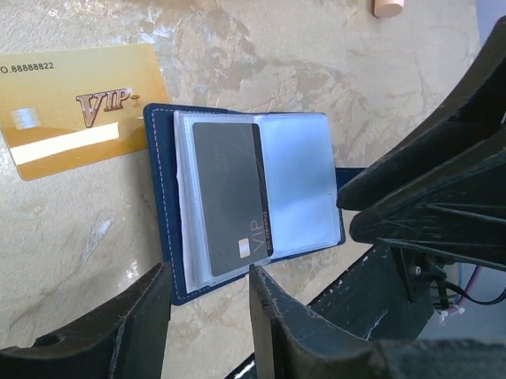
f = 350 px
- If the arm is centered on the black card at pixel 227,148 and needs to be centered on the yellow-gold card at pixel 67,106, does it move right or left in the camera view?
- Left.
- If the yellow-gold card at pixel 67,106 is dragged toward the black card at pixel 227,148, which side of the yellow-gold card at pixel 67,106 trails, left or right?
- Left.
